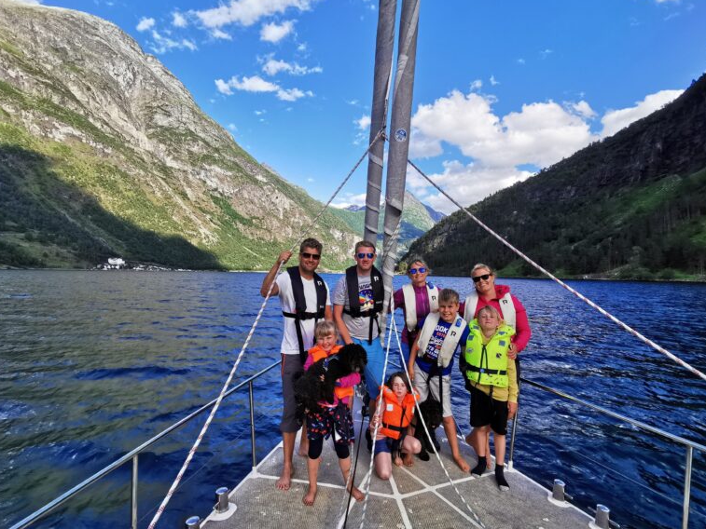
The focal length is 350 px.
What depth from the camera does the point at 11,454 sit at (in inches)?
320

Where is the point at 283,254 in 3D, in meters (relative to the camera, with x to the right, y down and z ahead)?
(-0.91, -0.12, 4.56)

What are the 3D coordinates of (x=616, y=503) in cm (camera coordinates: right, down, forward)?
(518, 474, 694)

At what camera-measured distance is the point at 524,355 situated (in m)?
18.9

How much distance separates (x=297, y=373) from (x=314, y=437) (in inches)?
30.0

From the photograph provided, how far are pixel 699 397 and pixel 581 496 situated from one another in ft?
34.9

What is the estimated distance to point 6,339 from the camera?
19.7m

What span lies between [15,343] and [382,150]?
80.1 ft

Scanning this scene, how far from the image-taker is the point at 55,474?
24.1ft

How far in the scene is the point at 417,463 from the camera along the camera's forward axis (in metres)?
4.91

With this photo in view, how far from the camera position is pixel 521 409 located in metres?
11.6

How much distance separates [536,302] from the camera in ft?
155

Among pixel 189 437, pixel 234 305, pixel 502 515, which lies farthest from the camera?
pixel 234 305

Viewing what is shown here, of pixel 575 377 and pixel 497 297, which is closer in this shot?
pixel 497 297

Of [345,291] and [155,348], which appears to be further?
[155,348]

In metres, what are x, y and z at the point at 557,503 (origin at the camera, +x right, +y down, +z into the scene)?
(2.40, 2.83, 4.12)

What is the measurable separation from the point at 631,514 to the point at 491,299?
551 cm

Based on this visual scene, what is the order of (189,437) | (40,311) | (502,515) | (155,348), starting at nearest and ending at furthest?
(502,515)
(189,437)
(155,348)
(40,311)

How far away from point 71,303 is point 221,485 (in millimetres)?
37540

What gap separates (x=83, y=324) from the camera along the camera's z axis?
24451 mm

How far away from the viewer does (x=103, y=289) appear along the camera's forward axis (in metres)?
49.9

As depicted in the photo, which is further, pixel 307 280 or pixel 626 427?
pixel 626 427

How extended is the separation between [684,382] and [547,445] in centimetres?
1108
